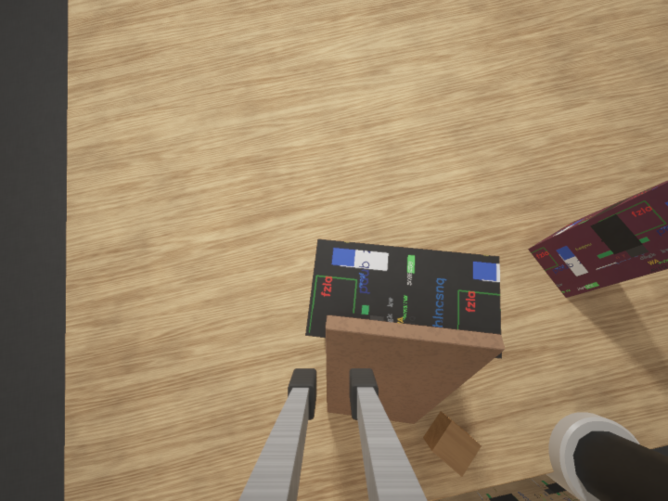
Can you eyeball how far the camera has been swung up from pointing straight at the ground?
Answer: 14°.
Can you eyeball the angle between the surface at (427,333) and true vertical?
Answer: 63°.
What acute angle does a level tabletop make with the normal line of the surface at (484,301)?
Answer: 90°.
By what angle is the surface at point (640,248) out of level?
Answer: 65°.
